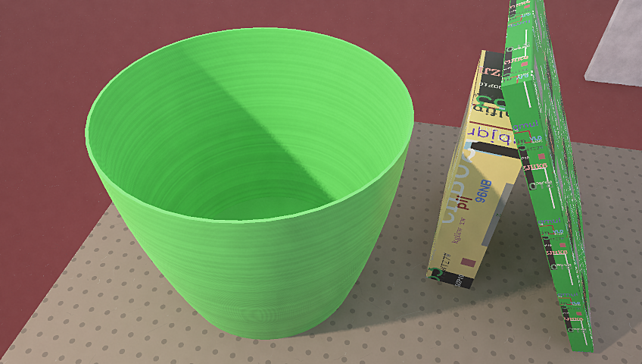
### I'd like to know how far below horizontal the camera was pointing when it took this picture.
45 deg

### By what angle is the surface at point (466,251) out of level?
90 deg

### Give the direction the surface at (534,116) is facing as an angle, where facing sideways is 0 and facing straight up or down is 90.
0 deg

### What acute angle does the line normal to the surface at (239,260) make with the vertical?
85 deg

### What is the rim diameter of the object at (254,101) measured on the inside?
18.6 centimeters

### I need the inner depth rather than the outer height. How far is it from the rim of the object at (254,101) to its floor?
15.5 centimeters

